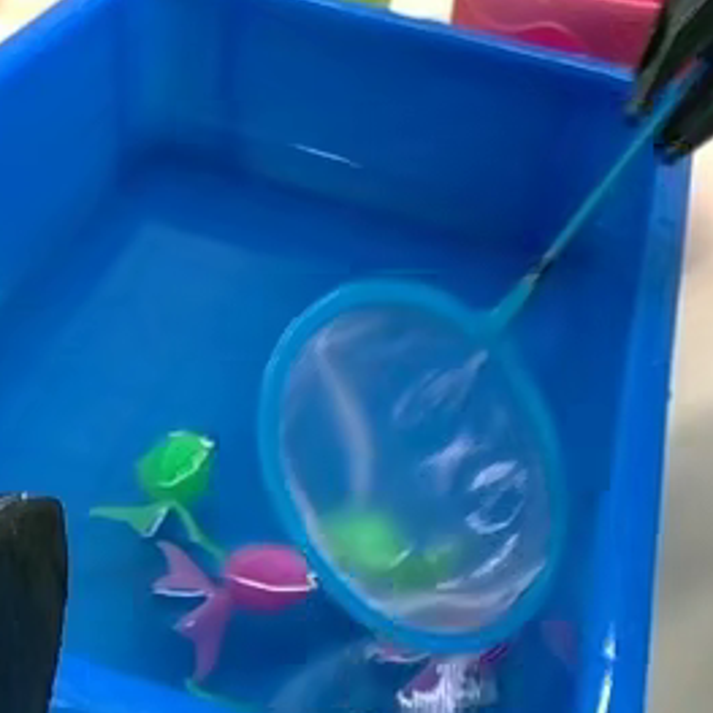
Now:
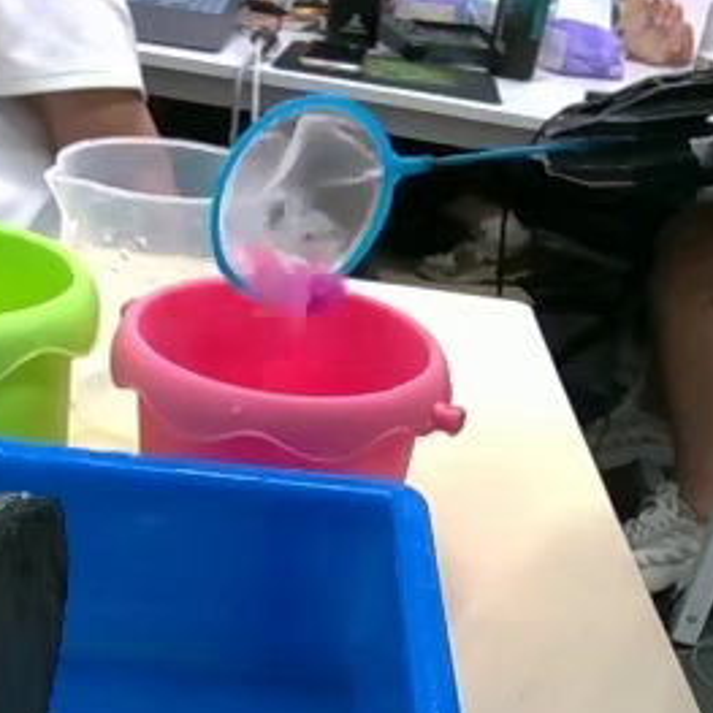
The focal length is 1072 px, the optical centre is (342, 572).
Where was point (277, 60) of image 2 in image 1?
out of view
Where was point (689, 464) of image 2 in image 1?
out of view
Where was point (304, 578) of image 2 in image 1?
[575, 164]
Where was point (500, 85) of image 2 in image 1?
out of view
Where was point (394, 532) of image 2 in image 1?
hidden
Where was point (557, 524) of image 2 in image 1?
out of view
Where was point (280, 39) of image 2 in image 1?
out of view
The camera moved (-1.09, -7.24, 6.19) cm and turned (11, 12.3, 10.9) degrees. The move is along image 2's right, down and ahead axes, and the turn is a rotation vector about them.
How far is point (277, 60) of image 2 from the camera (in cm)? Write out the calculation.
In image 1: out of view, so can't triangulate
Depth: about 122.4 cm
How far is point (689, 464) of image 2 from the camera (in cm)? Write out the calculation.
In image 1: out of view, so can't triangulate
Depth: about 159.9 cm
